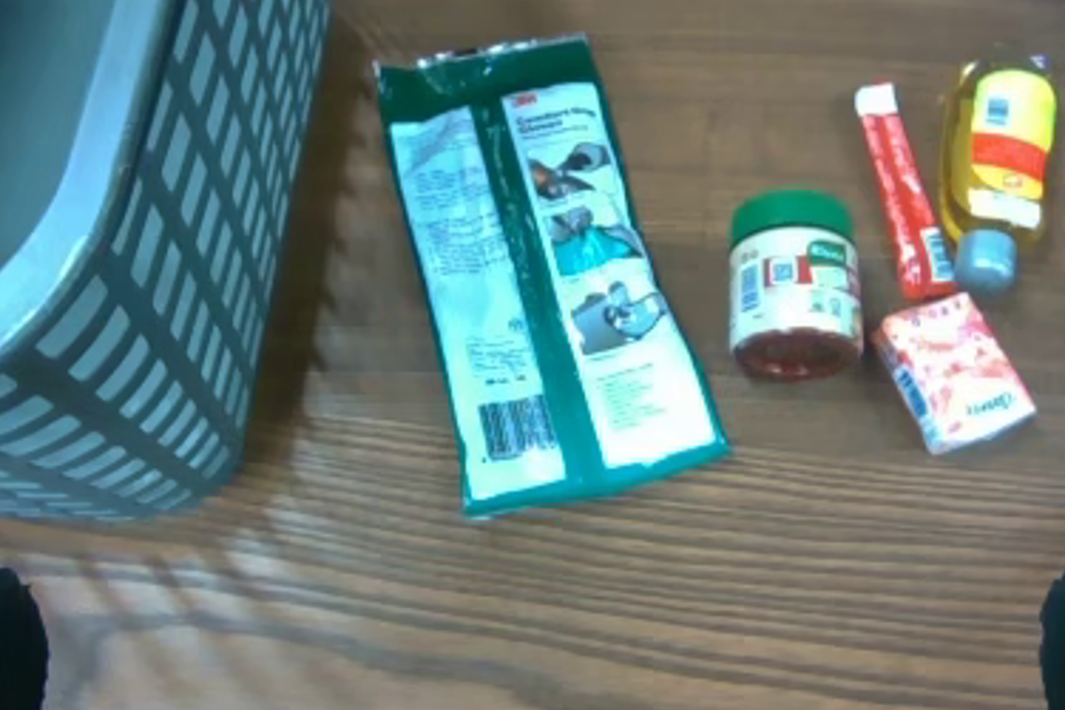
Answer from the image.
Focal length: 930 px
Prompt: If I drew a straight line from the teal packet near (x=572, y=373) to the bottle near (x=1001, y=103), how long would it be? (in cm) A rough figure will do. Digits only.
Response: 30

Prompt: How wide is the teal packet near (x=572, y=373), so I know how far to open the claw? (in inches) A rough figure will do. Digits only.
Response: 5

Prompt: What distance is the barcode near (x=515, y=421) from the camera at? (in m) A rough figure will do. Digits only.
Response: 0.47

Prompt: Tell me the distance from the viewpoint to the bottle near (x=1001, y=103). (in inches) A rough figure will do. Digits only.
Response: 21

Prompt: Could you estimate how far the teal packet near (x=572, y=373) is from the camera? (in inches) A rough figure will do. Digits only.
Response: 19

